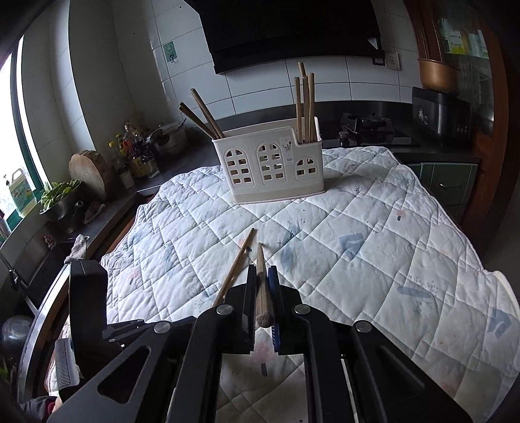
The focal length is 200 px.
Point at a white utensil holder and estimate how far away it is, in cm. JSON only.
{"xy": [264, 162], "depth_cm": 35.2}
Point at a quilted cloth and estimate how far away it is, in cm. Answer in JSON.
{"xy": [372, 249], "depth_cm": 25.0}
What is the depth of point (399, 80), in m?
0.720
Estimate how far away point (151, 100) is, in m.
0.970
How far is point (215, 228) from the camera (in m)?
0.368
